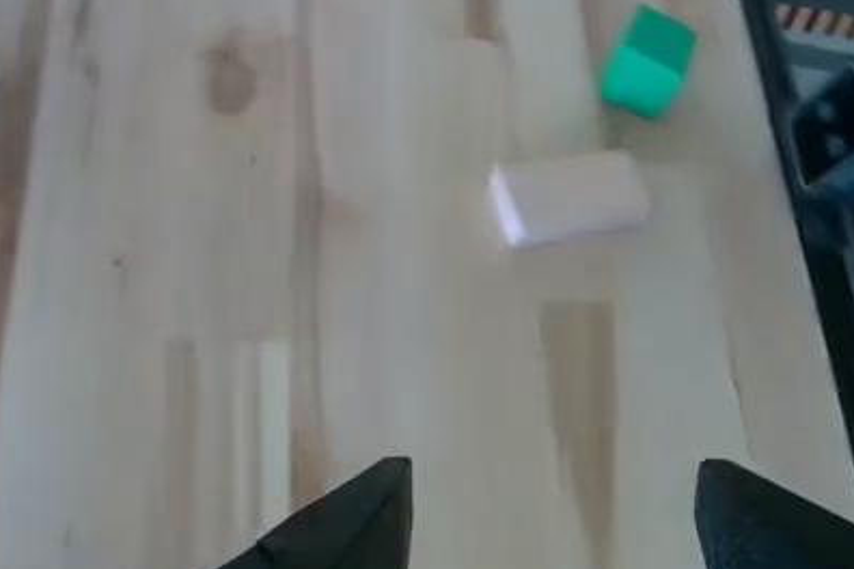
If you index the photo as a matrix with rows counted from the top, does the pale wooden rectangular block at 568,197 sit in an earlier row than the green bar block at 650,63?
no

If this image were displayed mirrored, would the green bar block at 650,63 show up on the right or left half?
left

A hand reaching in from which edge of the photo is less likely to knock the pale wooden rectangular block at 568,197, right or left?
left

